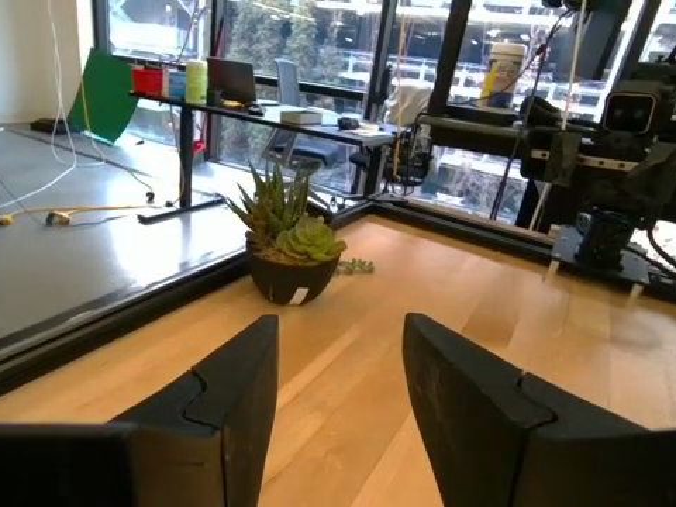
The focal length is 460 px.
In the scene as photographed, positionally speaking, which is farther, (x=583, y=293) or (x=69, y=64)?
(x=69, y=64)

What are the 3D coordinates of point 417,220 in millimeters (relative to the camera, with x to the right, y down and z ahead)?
(135, -57, 800)

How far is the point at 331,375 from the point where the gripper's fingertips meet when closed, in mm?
291

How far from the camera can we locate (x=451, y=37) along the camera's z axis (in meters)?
1.16

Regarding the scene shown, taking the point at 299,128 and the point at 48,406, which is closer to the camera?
the point at 48,406

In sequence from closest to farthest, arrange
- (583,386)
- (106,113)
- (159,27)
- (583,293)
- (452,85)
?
(583,386) < (583,293) < (452,85) < (106,113) < (159,27)

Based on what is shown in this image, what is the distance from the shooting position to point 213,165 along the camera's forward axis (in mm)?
4275

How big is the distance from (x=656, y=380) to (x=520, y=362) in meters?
0.14

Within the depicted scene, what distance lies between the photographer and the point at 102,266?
2.21 metres

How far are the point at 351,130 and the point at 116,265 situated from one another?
136.0cm

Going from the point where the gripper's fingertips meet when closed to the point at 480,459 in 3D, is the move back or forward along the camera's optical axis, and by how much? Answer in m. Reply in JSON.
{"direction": "back", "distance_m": 0.037}

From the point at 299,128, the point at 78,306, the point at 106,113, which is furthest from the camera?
the point at 106,113

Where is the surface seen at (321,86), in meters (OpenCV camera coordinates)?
(-0.141, -1.374, 3.761)

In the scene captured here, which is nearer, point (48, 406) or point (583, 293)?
point (48, 406)

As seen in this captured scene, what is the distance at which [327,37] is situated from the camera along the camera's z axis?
3638mm

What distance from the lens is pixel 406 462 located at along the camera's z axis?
1.029ft

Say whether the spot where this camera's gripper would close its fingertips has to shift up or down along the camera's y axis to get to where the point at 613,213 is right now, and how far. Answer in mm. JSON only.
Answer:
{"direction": "up", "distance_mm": 76}

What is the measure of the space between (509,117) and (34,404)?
1.18 meters

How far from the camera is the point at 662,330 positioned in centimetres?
57.4

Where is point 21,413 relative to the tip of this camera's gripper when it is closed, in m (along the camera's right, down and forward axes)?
(-0.216, 0.089, 0.180)

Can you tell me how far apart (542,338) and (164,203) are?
3095mm

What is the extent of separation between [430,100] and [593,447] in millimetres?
1248

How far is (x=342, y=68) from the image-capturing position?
12.065ft

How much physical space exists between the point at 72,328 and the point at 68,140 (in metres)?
4.81

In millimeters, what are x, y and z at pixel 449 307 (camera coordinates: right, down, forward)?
(129, 63, 541)

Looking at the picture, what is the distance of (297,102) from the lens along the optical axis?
3.41 metres

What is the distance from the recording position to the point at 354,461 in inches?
12.07
